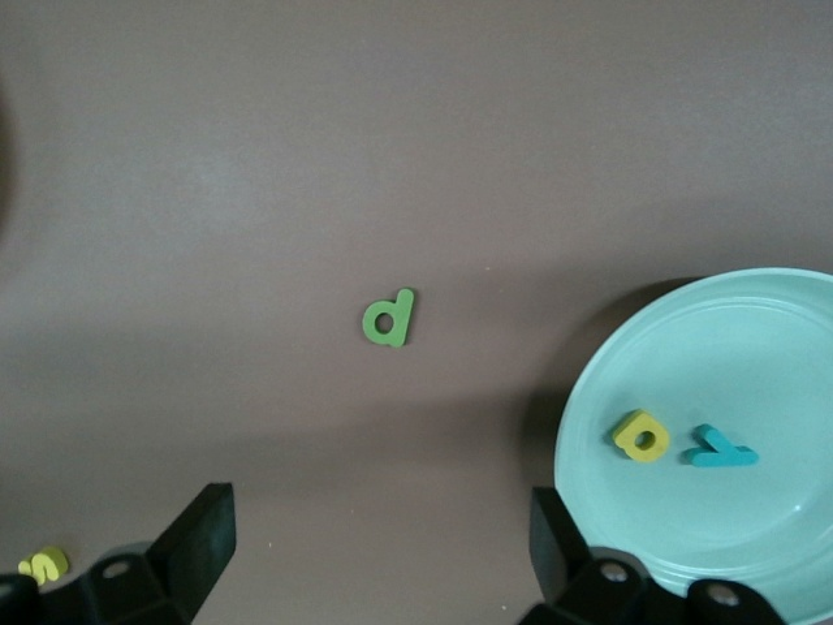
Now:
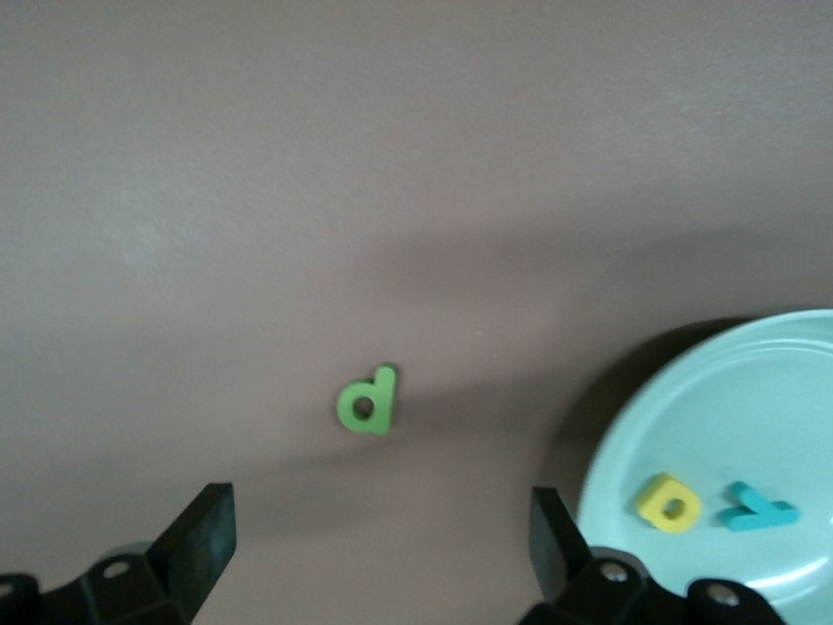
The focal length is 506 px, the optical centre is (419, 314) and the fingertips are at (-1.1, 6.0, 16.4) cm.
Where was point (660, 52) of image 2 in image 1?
[665, 41]
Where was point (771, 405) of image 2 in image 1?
[737, 356]
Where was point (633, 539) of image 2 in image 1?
[608, 468]
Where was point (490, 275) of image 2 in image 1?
[502, 220]
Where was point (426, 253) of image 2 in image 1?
[449, 196]
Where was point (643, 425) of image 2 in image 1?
[622, 364]
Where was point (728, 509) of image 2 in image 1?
[694, 449]
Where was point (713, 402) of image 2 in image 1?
[686, 349]
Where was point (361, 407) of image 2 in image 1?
[382, 322]
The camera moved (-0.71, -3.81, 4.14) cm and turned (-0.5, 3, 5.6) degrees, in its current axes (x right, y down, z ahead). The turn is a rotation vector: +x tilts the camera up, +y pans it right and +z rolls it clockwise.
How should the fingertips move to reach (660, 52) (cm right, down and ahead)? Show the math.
In image 1: (665, 41)
Lens distortion: small
Corrected for the turn = (665, 41) rotated by (0.5, -3, -5.6) degrees = (607, 20)
Parallax in x = 607 - 660 = -53 px
Pixels from centre = 607 - 419 = 188 px
Depth = (focal length × move right - pixels from centre × move ahead) / parallax = (506 × (-0.71) - 188 × 4.14) / (-53) = (-359.26 - 778.32) / (-53) = -1137.58 / (-53) = 21.5 cm
Right of the camera ≈ 10.4 cm
Down from the camera ≈ -11.3 cm
Offset = (right, down, depth) - fingertips = (10.4, -11.3, 21.5) - (-1.1, 6.0, 16.4) = (11.5, -17.3, 5.1) cm
Between the fingers? no
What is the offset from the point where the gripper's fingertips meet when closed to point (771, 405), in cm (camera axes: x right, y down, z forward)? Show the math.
In image 1: (737, 356)
Lens distortion: small
Corrected for the turn = (737, 356) rotated by (0.5, -3, -5.6) degrees = (703, 321)
Parallax in y = 321 - 405 = -84 px
Pixels from centre = 321 - 314 = 7 px
Depth = (focal length × move down - pixels from centre × move ahead) / parallax = (506 × (-3.81) - 7 × 4.14) / (-84) = (-1927.86 - 28.98) / (-84) = -1956.84 / (-84) = 23.3 cm
Right of the camera ≈ 16.4 cm
Down from the camera ≈ 4.3 cm
Offset = (right, down, depth) - fingertips = (16.4, 4.3, 23.3) - (-1.1, 6.0, 16.4) = (17.5, -1.7, 6.9) cm
Between the fingers? no
